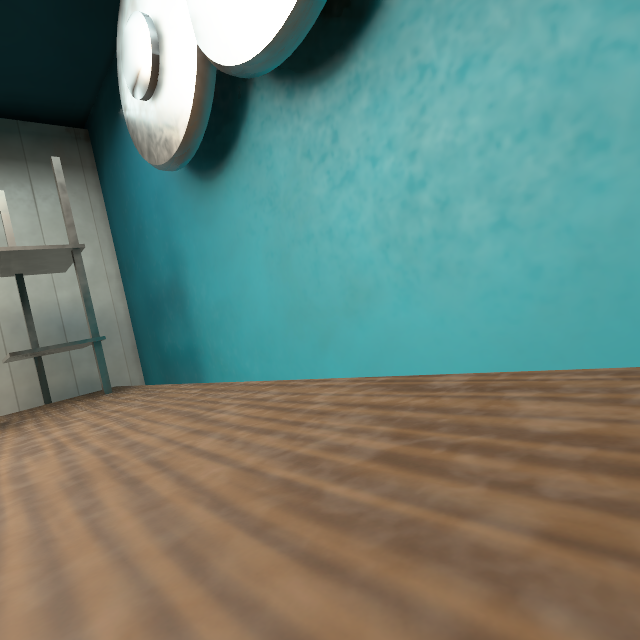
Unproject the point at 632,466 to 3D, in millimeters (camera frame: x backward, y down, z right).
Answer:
(-251, 92, 196)

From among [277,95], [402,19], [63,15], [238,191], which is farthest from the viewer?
[63,15]

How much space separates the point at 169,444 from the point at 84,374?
2.09m

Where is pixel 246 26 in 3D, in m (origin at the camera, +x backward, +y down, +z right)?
(-0.980, -0.718, -0.180)

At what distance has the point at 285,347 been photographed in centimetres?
136.6

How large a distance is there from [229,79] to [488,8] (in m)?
0.90

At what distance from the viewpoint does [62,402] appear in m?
1.79

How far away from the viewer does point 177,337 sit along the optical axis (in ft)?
6.65

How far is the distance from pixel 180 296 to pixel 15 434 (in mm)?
970

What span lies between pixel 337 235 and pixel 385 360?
1.194ft

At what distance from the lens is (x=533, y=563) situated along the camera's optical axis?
7.36 inches

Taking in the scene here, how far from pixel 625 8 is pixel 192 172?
1428 mm

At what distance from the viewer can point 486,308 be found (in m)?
0.83

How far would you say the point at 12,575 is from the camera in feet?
0.94

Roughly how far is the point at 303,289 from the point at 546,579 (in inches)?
43.33

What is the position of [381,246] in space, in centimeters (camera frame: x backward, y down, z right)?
(-99.9, -18.3, 15.3)

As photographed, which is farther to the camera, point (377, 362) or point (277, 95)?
point (277, 95)

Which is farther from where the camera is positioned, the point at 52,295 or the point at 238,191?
the point at 52,295

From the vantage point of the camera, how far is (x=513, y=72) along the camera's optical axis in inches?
28.33

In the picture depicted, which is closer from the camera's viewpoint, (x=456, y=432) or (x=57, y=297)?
(x=456, y=432)

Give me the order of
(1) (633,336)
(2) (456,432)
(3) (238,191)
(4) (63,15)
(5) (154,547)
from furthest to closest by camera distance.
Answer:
(4) (63,15) > (3) (238,191) > (1) (633,336) > (2) (456,432) > (5) (154,547)

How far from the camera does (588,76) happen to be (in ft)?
2.11

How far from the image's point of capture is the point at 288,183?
1.21m
